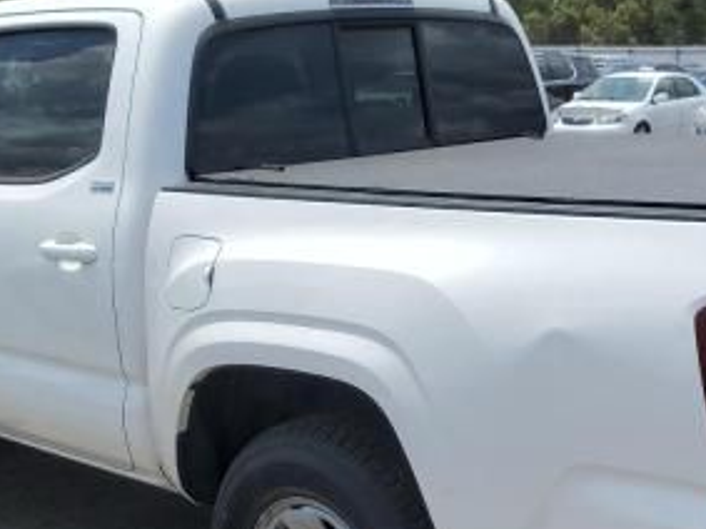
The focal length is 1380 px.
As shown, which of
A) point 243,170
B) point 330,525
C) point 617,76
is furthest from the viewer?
point 617,76

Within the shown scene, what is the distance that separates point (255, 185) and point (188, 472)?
84cm

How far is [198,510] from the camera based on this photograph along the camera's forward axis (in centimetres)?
542

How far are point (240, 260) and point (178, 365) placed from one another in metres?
0.37

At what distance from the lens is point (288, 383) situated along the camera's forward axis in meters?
3.58

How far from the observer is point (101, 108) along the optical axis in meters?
4.11

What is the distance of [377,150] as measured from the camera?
178 inches

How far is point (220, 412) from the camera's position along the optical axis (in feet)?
12.6

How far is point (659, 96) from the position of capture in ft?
77.3

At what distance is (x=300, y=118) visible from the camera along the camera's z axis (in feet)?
14.1

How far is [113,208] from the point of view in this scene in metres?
3.91

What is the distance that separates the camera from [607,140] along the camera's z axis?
4.74 meters

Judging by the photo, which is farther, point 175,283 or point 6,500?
point 6,500

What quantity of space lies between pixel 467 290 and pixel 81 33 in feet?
6.12

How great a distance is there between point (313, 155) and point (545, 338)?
65.0 inches

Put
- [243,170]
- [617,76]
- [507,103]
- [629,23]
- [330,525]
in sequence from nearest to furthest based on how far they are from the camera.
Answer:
[330,525] → [243,170] → [507,103] → [617,76] → [629,23]

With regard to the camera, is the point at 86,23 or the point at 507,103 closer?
the point at 86,23

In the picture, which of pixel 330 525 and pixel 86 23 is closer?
pixel 330 525

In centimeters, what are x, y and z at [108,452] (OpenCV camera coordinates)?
(-72, 56, 410)

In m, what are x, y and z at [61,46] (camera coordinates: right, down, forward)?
(-0.89, -0.67, 4.35)

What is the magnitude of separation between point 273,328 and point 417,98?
1.59m

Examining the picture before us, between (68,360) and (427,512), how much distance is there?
1.45 metres

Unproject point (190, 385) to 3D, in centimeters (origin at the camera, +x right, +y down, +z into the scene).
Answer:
(-43, 32, 366)
